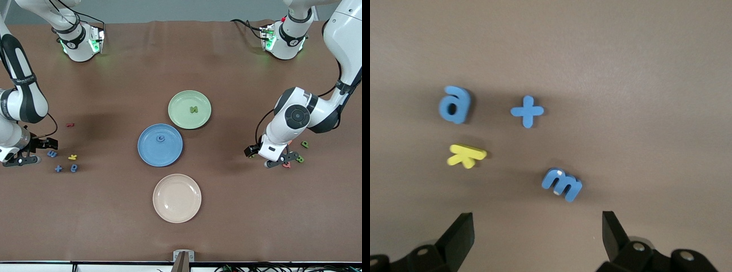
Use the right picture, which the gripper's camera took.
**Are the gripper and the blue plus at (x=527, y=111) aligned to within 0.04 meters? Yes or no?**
no

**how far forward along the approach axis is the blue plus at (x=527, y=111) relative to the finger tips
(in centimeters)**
5.0 centimeters

